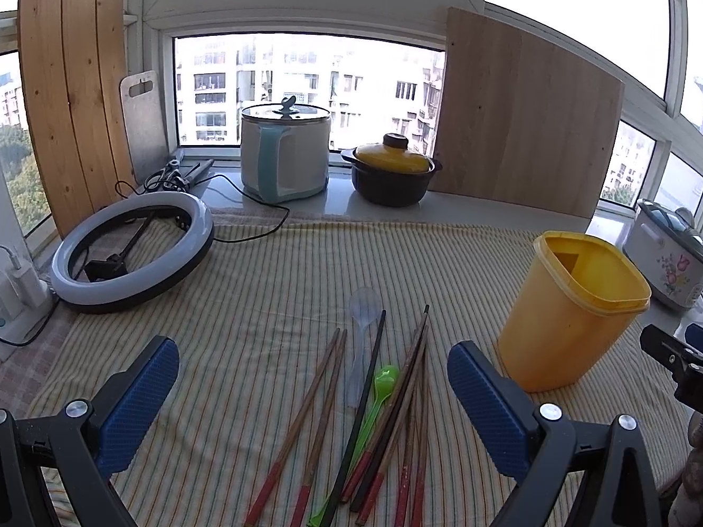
1. If a radar at the camera scanned the scene, which of the green plastic spoon located at 386,376 or the rice cooker located at 283,138 would give the longer echo delay?
the rice cooker
2. Once the picture is rotated 180 degrees, which would have the smaller top-origin y pixel value, the green plastic spoon located at 386,376 or the rice cooker located at 283,138?
the green plastic spoon
